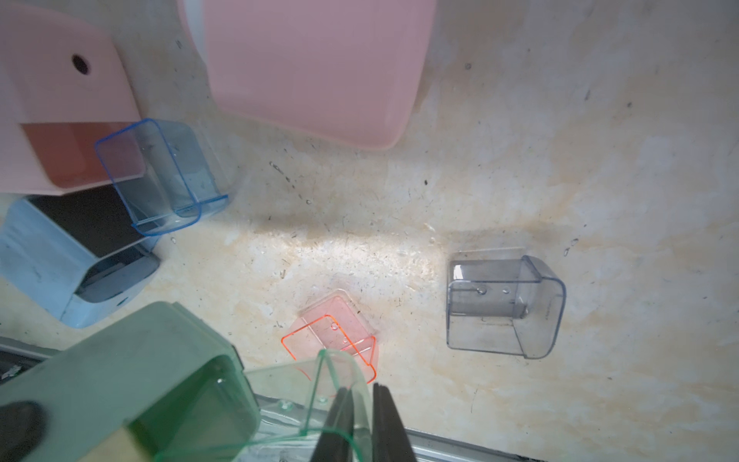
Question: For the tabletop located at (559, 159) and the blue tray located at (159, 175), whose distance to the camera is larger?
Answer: The blue tray.

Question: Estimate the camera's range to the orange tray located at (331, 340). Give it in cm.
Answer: 22.1 cm.

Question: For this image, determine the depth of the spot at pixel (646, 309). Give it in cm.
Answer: 16.8 cm.

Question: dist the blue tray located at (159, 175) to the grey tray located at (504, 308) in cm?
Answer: 25.5 cm.

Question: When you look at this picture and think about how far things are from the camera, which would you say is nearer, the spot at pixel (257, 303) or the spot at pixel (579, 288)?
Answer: The spot at pixel (579, 288).

